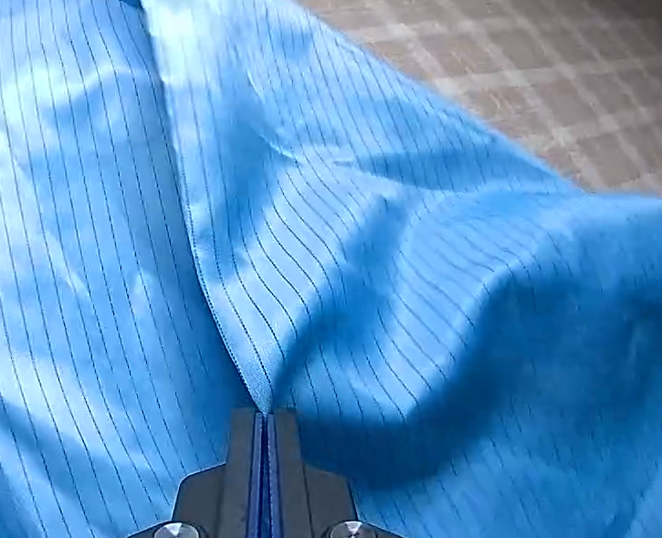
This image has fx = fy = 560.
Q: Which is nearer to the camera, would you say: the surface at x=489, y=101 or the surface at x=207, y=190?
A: the surface at x=207, y=190
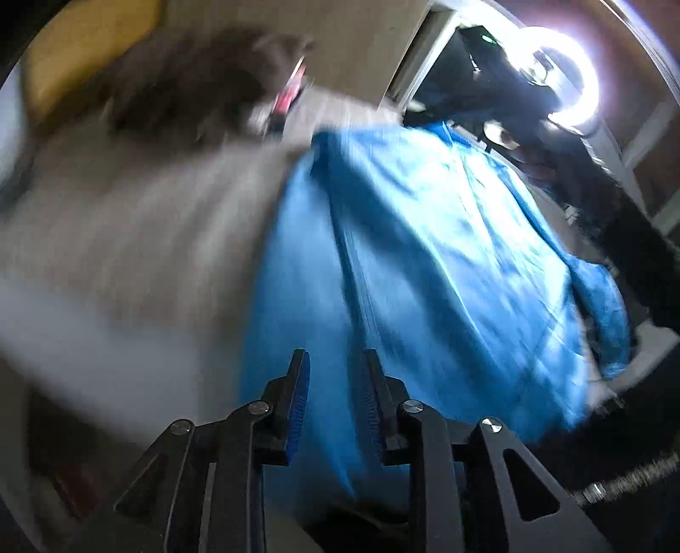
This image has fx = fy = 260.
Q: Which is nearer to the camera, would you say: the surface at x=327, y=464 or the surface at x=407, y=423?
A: the surface at x=407, y=423
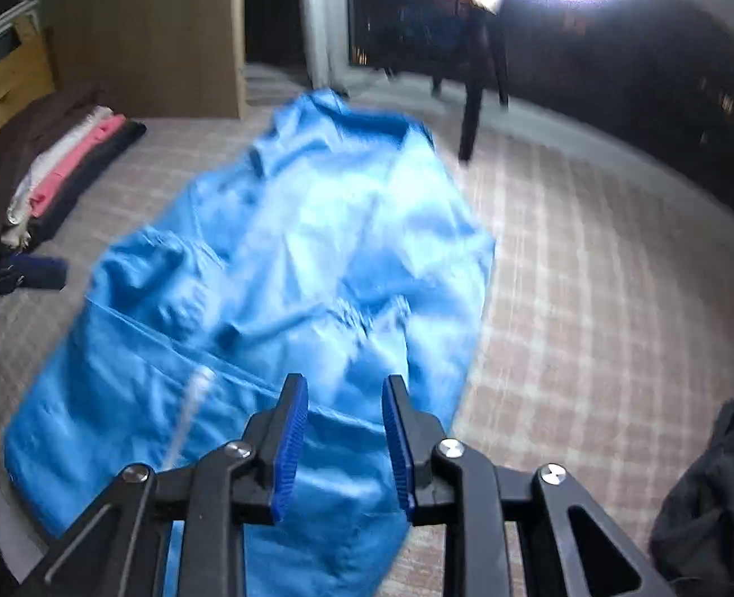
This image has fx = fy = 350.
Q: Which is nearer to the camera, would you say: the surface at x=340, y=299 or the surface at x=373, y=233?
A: the surface at x=340, y=299
